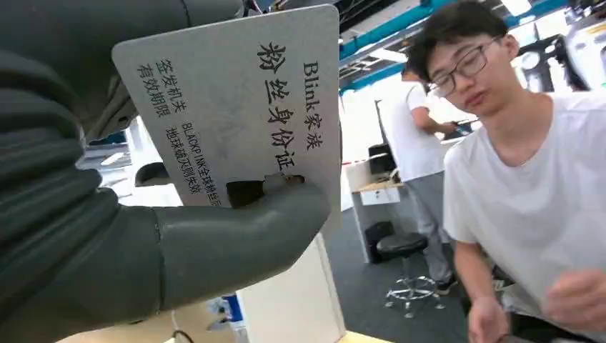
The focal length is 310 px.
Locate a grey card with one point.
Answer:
(235, 107)

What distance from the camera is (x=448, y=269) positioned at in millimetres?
1946
